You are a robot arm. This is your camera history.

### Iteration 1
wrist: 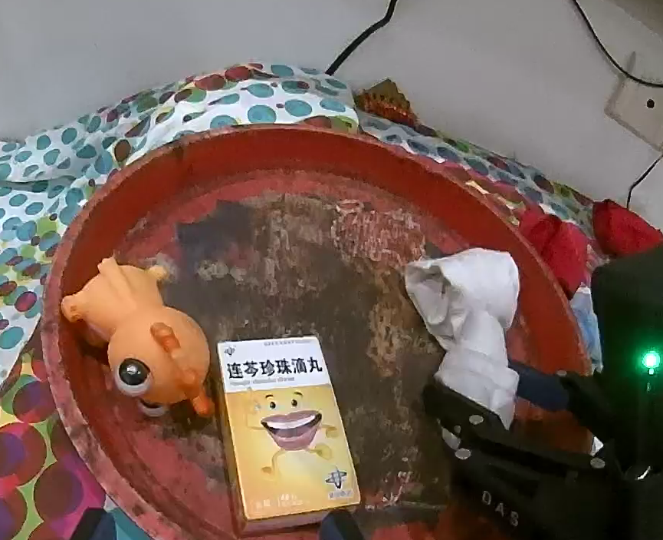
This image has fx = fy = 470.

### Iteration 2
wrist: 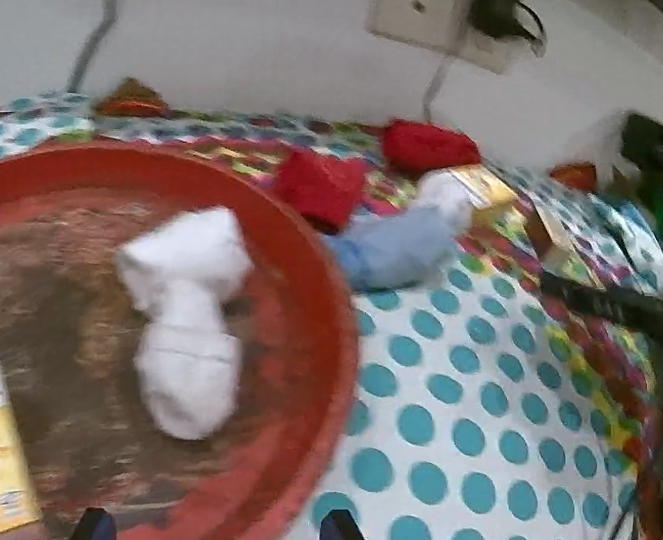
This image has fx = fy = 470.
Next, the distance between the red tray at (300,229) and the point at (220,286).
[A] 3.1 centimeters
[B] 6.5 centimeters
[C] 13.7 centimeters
[B] 6.5 centimeters
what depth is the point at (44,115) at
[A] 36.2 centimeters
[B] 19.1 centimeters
[A] 36.2 centimeters
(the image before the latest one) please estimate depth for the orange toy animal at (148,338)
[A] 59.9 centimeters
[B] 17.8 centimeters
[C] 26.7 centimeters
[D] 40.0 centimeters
[B] 17.8 centimeters
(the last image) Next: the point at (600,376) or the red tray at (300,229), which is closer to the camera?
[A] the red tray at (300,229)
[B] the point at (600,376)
[A] the red tray at (300,229)
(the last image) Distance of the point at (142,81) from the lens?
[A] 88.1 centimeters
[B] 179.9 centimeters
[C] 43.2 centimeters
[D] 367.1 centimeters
[C] 43.2 centimeters
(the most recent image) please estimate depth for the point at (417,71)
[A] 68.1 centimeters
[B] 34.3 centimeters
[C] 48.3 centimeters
[C] 48.3 centimeters
